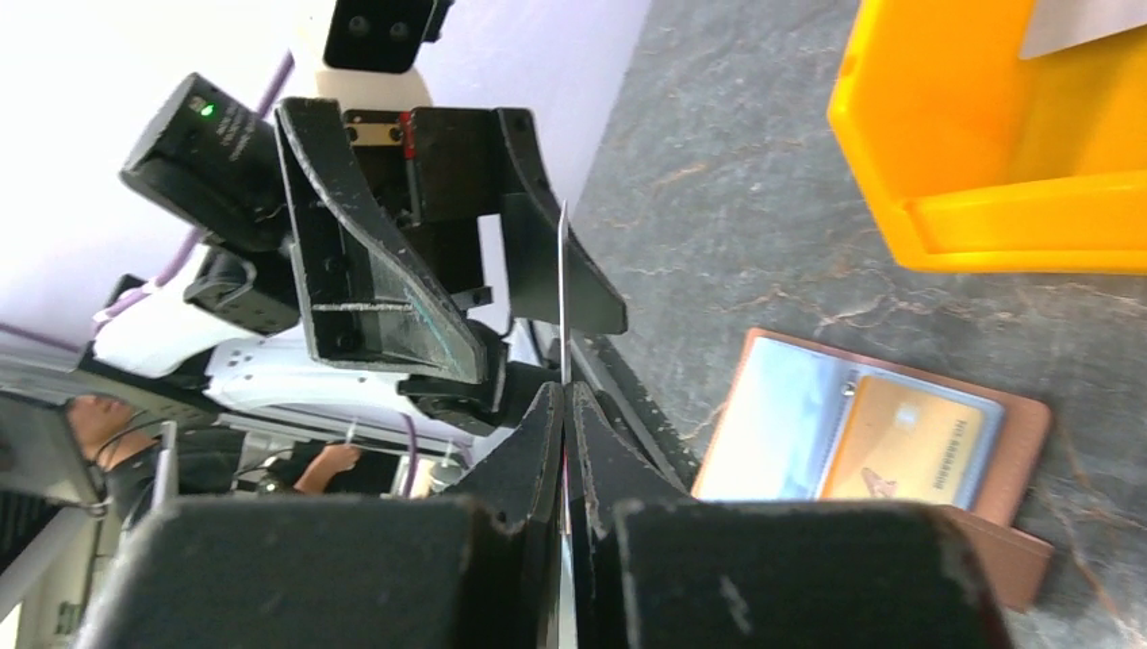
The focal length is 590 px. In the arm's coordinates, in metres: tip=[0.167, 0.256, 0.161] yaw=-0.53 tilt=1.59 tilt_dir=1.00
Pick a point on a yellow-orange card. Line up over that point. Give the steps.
Yellow-orange card: at (909, 436)
Where the gripper would land: (954, 499)
Error right in the image ~ -0.005 m
Error up in the image ~ 0.027 m
Image right, in the arm's axes = (cos(yaw), sin(yaw)) = (cos(-0.53), sin(-0.53)) = (0.863, -0.506)
Image up, in the arm's axes = (-sin(yaw), cos(yaw)) = (0.506, 0.863)
Move = error right * image right + error up * image up = -0.005 * (0.863, -0.506) + 0.027 * (0.506, 0.863) = (0.009, 0.026) m
New position = tip + move = (0.167, 0.256) + (0.009, 0.026) = (0.176, 0.282) m
Length of the move = sqrt(0.009**2 + 0.026**2) = 0.028 m
Lined up before moving (within 0.02 m)? 0.028 >= 0.02, so no
